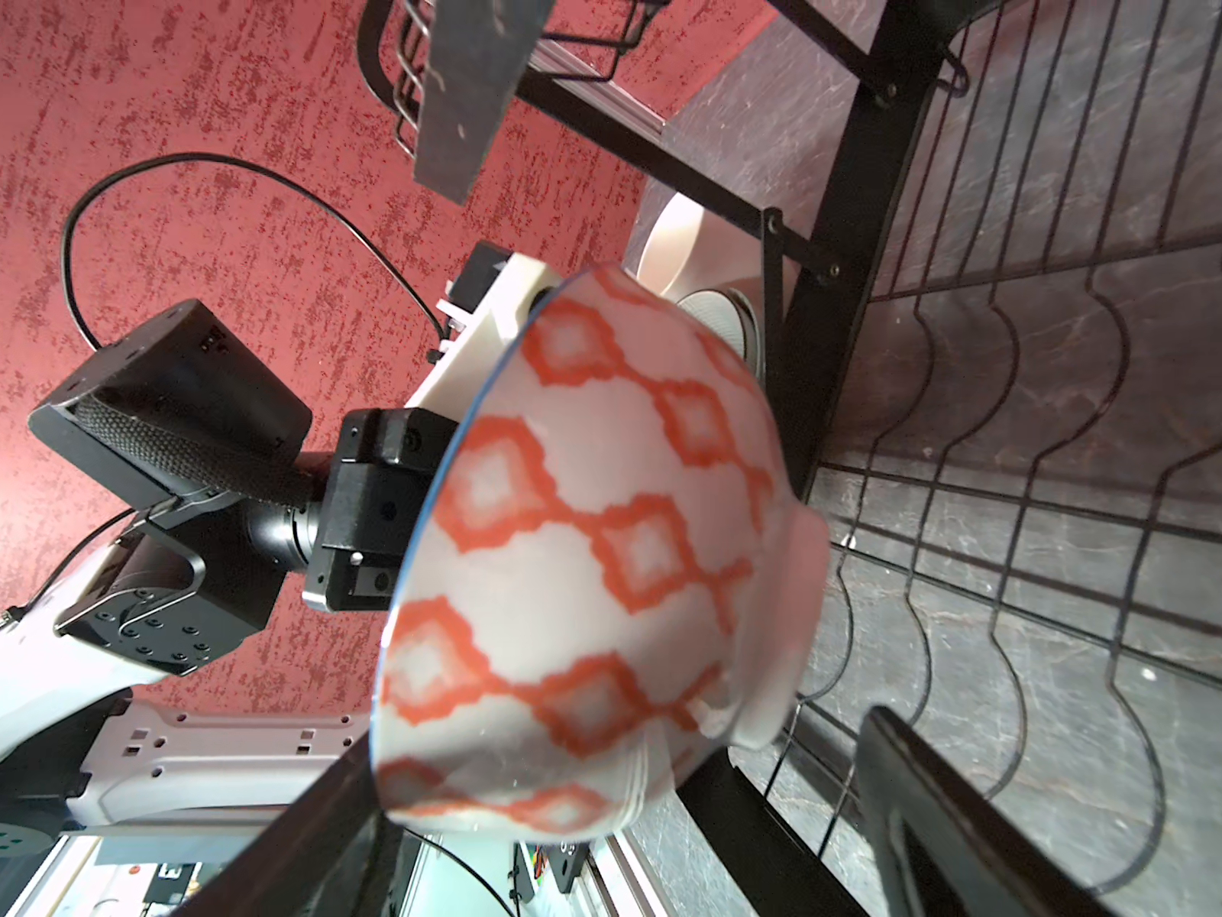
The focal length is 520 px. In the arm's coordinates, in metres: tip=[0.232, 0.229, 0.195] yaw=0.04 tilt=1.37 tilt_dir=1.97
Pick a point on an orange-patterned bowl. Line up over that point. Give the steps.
Orange-patterned bowl: at (600, 628)
Where the gripper would land: (1111, 800)
Gap right in the picture: about 0.029 m, ignoring height (the point only appears left of the landing spot because of the viewpoint)
Gap up in the picture: about 0.006 m
Picture right, in the arm's axes = (cos(yaw), sin(yaw)) = (cos(0.04), sin(0.04)) = (0.999, 0.040)
Picture up, in the arm's axes = (-sin(yaw), cos(yaw)) = (-0.040, 0.999)
Move = gap right * picture right + gap up * picture up = 0.029 * (0.999, 0.040) + 0.006 * (-0.040, 0.999) = (0.029, 0.007) m
New position = tip + move = (0.232, 0.229) + (0.029, 0.007) = (0.261, 0.236) m
Length of the move = sqrt(0.029^2 + 0.007^2) = 0.030 m
Lined up to begin with (within 0.02 m)? 0.030 >= 0.02, so no
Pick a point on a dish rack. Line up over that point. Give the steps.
Dish rack: at (1068, 387)
Where the gripper would land: (1111, 800)
Gap right in the picture: about 0.055 m, ignoring height (the point only appears left of the landing spot because of the viewpoint)
Gap up in the picture: about 0.127 m
Picture right, in the arm's axes = (cos(yaw), sin(yaw)) = (cos(0.04), sin(0.04)) = (0.999, 0.040)
Picture up, in the arm's axes = (-sin(yaw), cos(yaw)) = (-0.040, 0.999)
Move = gap right * picture right + gap up * picture up = 0.055 * (0.999, 0.040) + 0.127 * (-0.040, 0.999) = (0.050, 0.129) m
New position = tip + move = (0.232, 0.229) + (0.050, 0.129) = (0.282, 0.358) m
Length of the move = sqrt(0.050^2 + 0.129^2) = 0.138 m
Lined up to begin with (within 0.02 m)? 0.138 >= 0.02, so no
